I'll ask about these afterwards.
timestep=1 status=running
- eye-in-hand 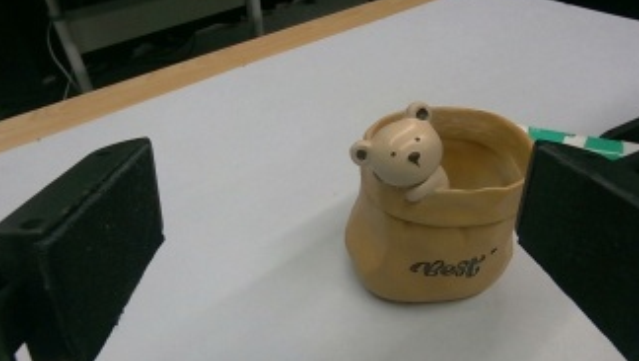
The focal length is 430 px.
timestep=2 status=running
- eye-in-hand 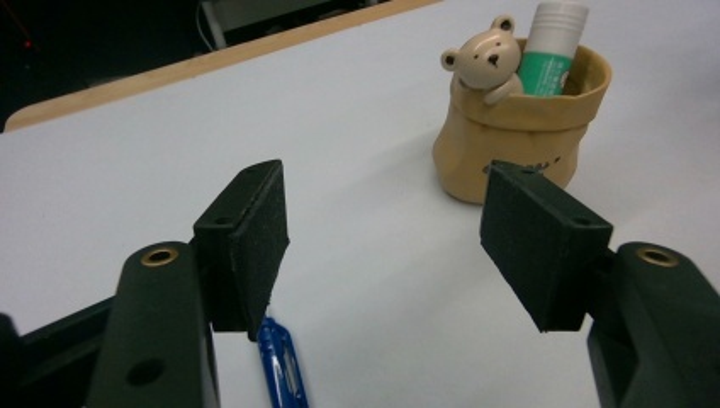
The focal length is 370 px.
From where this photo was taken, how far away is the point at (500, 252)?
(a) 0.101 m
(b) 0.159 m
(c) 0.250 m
a
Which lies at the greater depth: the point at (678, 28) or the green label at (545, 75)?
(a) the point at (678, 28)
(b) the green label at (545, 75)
a
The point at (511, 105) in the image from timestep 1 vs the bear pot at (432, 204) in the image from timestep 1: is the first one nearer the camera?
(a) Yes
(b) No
b
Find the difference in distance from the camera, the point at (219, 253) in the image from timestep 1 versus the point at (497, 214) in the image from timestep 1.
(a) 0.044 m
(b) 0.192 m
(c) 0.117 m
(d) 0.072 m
d
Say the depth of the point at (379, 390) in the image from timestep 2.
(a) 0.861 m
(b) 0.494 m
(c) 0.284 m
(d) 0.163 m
d
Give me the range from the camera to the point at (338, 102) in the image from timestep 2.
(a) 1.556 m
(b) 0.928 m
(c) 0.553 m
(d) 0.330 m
d
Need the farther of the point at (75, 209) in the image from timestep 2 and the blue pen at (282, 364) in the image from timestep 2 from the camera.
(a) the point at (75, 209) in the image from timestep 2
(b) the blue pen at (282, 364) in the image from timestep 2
a
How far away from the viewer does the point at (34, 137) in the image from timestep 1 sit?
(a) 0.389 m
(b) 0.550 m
a
